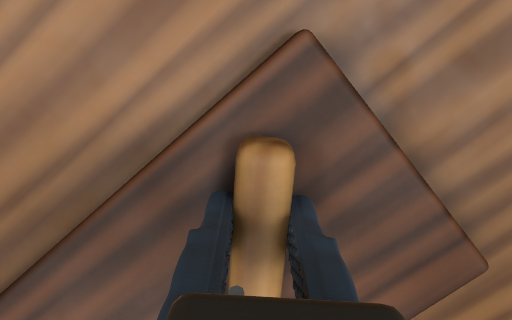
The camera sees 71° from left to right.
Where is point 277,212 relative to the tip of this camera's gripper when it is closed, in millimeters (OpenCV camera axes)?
(7, -2, -25)

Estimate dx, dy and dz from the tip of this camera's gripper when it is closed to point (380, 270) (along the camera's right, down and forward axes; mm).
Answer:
(60, 32, 10)

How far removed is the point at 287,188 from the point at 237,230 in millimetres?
27

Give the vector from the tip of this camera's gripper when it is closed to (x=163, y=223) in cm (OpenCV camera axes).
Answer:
(-4.6, 0.7, 0.3)

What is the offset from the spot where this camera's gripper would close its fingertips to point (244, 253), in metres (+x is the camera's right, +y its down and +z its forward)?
(-0.007, 0.015, -0.019)

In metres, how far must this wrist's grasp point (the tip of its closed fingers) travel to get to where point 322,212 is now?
0.029

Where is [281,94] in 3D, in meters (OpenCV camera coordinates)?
(0.011, -0.028, 0.152)

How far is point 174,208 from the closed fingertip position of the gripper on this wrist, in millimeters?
40

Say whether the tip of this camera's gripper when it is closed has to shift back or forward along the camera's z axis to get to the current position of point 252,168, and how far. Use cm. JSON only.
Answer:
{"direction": "back", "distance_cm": 3.1}

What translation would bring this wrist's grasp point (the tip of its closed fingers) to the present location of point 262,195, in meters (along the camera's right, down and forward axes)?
(0.001, -0.009, -0.028)

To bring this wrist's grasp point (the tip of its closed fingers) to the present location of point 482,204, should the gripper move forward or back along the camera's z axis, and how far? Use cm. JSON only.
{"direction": "forward", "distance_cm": 1.9}

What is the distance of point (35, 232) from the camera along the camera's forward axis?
191 millimetres

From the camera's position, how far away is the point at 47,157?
0.587ft

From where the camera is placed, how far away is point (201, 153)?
0.523 feet

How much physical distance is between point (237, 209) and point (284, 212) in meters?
0.019

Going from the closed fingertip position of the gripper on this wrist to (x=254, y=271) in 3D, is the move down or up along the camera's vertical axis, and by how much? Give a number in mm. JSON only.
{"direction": "down", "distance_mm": 23}

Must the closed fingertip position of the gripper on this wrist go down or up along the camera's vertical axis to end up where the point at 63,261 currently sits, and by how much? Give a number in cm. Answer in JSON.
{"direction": "down", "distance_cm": 2.7}

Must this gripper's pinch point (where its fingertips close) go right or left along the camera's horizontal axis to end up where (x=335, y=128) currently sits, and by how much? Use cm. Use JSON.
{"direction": "right", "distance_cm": 3.3}

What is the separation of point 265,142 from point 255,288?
0.062 meters

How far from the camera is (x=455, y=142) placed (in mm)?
176
